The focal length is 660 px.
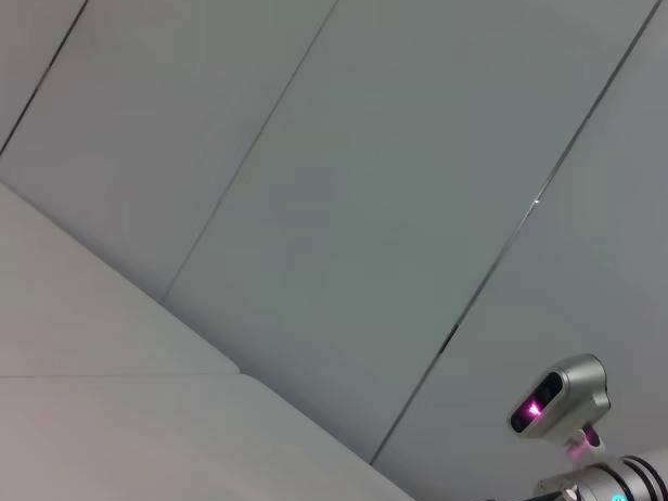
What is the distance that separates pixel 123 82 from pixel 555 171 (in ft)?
2.247

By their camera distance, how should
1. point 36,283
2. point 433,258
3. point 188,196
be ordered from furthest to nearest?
point 188,196 → point 433,258 → point 36,283

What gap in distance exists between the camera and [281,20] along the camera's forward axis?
99.4cm

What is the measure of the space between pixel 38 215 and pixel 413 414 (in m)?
0.667

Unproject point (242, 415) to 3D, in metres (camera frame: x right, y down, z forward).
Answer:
(-0.102, 0.184, 0.730)

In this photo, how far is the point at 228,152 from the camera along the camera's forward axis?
1.000 m

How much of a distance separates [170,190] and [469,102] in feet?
1.529

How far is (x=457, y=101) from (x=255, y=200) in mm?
318

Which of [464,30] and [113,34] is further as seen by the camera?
[113,34]

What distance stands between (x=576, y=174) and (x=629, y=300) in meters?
0.166

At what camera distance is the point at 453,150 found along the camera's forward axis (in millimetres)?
883

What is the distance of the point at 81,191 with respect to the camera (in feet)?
3.533

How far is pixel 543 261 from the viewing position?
0.828 metres

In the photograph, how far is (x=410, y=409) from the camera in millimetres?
862

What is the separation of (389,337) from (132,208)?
0.462m

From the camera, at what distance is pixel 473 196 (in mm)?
867

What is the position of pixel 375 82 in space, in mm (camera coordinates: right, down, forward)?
(58, -235, 933)

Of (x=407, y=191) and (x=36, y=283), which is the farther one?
(x=407, y=191)

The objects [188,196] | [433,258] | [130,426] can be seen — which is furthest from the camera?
[188,196]

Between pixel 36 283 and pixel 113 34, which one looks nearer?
pixel 36 283

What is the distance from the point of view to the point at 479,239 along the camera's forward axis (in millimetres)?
858

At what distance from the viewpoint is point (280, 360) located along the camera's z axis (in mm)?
931

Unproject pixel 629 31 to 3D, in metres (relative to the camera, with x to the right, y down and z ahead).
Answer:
(0.362, -0.269, 0.829)
